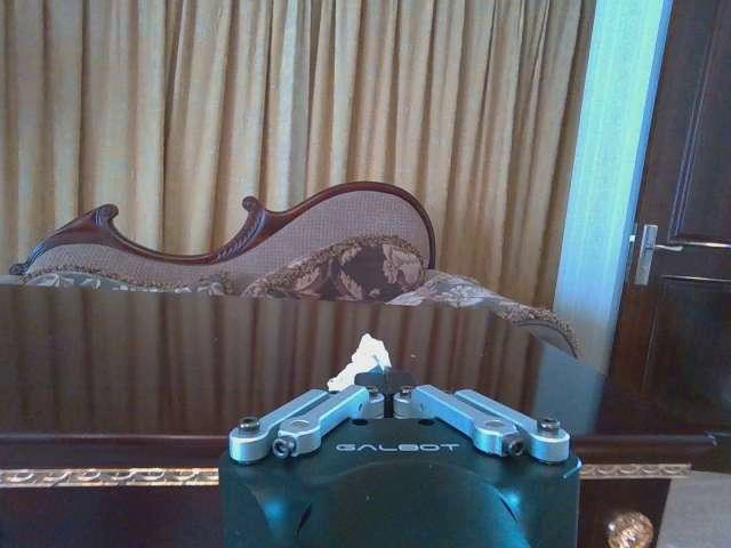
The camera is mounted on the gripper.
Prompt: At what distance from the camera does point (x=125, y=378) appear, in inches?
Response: 15.4 inches.

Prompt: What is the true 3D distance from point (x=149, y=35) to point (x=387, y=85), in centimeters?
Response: My estimate is 121.1 centimeters.

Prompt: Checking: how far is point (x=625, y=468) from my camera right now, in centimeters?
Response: Maybe 37.8 centimeters.

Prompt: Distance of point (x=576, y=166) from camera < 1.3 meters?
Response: Nope.

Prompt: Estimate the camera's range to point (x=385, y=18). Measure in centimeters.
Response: The depth is 237.1 centimeters.

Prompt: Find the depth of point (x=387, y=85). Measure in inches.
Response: Point (x=387, y=85) sits about 95.2 inches away.

